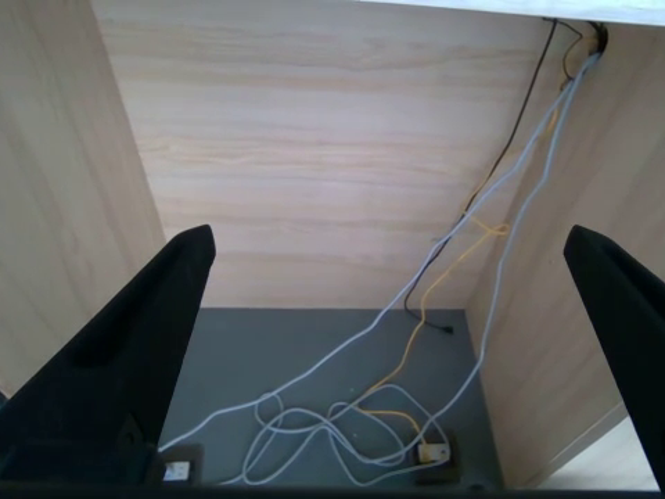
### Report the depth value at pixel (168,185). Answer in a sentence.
From the viewpoint of this photo, pixel (168,185) is 903 mm away.

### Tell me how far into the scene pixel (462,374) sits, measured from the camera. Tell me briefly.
The camera sees pixel (462,374) at a depth of 1072 mm.

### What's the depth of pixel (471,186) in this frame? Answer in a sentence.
From the viewpoint of this photo, pixel (471,186) is 909 mm away.

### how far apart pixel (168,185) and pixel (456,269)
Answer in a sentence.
The direct distance between pixel (168,185) and pixel (456,269) works out to 634 mm.

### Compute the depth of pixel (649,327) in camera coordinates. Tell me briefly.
The depth of pixel (649,327) is 93 mm.

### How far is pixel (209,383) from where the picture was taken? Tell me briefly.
The camera depth at pixel (209,383) is 1041 mm.

